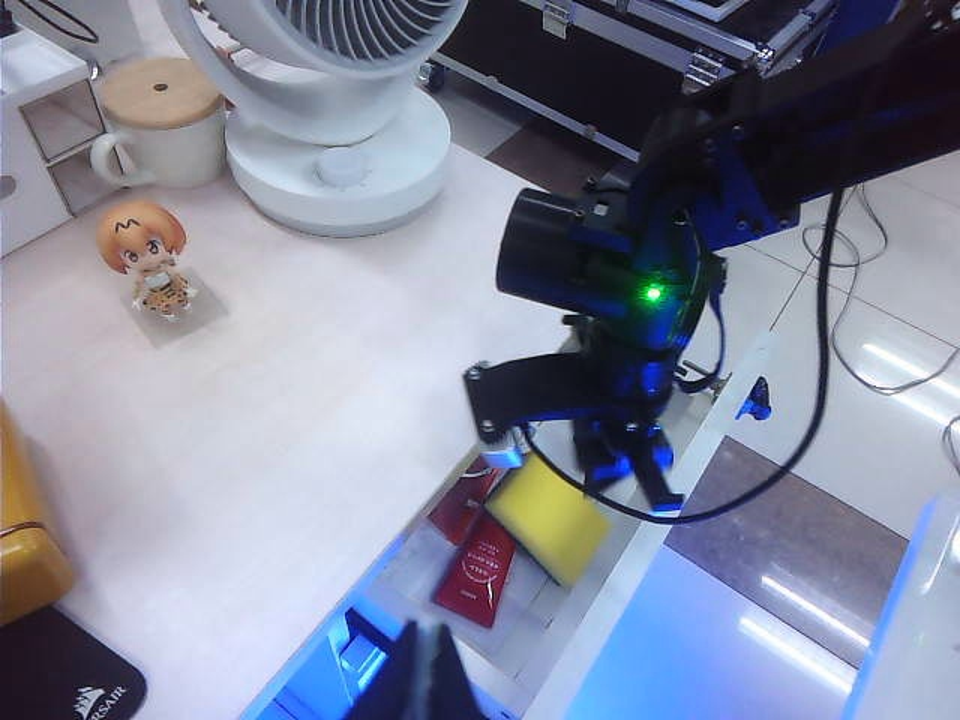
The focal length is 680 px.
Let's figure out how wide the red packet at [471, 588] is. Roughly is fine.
About 5 cm

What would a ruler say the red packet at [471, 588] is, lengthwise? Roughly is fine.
About 8 cm

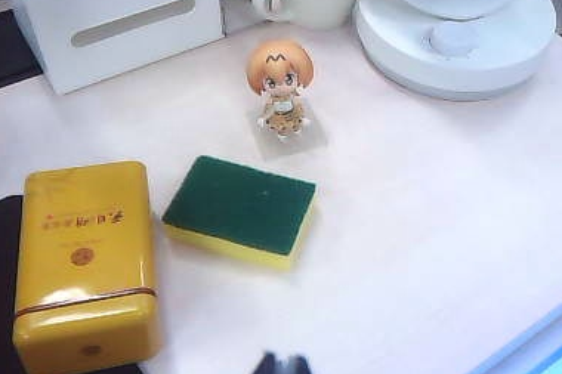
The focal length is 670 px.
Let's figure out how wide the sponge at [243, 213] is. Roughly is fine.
About 7 cm

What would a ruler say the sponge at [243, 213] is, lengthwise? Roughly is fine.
About 10 cm

